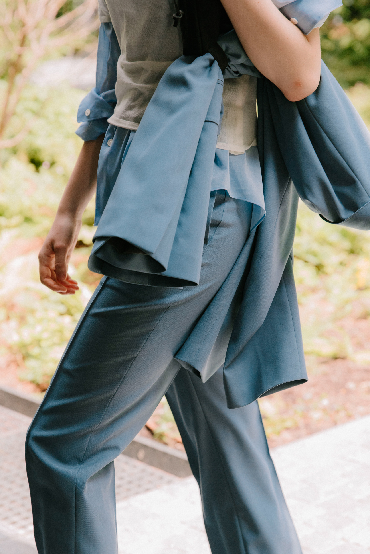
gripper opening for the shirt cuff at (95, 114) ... 0.07 m
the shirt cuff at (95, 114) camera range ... 1.81 m
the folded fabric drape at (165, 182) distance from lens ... 1.45 m
